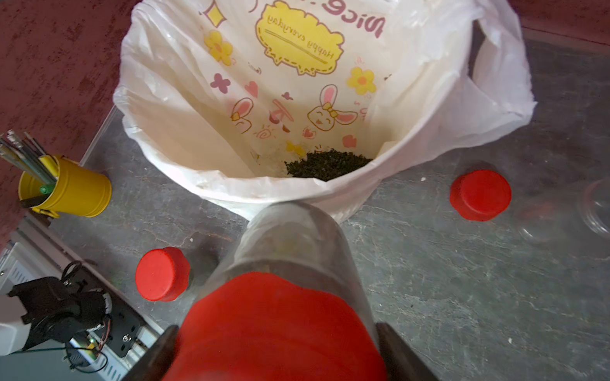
[request] If you stretched a string from the surface at (61, 35) straight to the surface at (567, 291), how long would it be?
A. 62.1 centimeters
B. 95.8 centimeters
[reply] B. 95.8 centimeters
[request] I'd like the distance from the camera to the surface at (81, 49).
A. 92.3 centimeters
B. 162.1 centimeters
C. 52.6 centimeters
[reply] C. 52.6 centimeters
[request] Estimate depth: the surface at (61, 35).
A. 27.8 centimeters
B. 48.3 centimeters
C. 16.1 centimeters
[reply] B. 48.3 centimeters
[request] quick q: the surface at (269, 319) farther from cam than the surface at (398, 22)?
A. Yes
B. No
[reply] B. No
[request] Give the depth of the surface at (32, 376) relative to the camera.
A. 44.4 centimeters
B. 96.6 centimeters
[reply] A. 44.4 centimeters
